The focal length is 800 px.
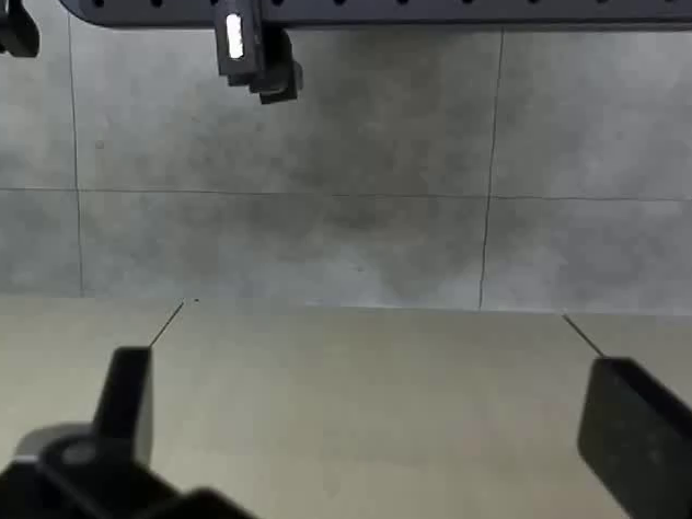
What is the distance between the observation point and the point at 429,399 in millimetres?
788

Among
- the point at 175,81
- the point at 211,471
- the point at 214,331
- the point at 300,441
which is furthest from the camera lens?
the point at 175,81

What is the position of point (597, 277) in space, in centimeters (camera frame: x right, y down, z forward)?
(35.9, 2.8, 124.1)

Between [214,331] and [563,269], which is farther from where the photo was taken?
[563,269]

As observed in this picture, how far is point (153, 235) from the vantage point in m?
1.235

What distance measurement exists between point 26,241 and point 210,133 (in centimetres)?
34.9

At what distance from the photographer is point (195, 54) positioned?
1.187 m

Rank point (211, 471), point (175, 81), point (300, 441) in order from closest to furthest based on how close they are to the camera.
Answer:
point (211, 471), point (300, 441), point (175, 81)

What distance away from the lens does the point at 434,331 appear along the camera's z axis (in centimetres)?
103.6

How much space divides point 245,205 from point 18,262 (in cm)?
38.7

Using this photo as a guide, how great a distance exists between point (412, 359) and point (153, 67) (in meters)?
0.606

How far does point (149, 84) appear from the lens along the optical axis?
3.918 ft

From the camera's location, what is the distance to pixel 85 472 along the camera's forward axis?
0.105m

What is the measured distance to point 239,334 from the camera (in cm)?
98.4

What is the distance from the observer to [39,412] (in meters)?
0.697

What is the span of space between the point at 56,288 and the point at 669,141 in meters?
0.935

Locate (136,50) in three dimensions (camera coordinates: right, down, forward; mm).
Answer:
(-314, -314, 1186)

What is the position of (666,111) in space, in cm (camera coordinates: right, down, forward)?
(43.3, -20.3, 120.0)

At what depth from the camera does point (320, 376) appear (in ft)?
2.775

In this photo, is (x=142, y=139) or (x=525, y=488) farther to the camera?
(x=142, y=139)

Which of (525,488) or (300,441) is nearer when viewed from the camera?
(525,488)

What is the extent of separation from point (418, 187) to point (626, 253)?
0.310m

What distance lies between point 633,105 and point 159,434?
2.780 ft
